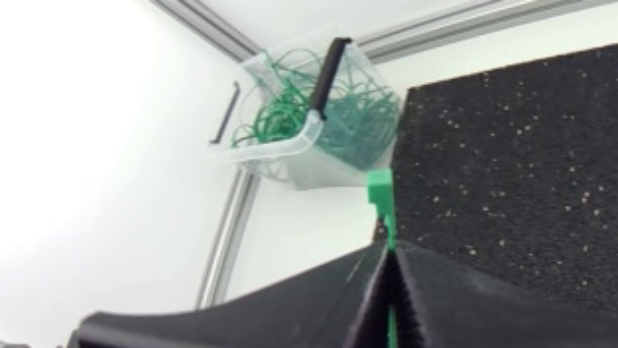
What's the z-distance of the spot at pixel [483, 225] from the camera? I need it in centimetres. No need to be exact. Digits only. 47
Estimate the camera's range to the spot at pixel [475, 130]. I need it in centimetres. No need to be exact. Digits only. 53
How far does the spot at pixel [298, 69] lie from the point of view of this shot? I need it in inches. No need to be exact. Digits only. 27
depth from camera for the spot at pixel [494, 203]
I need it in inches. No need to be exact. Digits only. 18
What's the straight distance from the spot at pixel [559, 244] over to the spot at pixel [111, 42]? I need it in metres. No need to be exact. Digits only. 0.78
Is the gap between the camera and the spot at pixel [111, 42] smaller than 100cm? yes
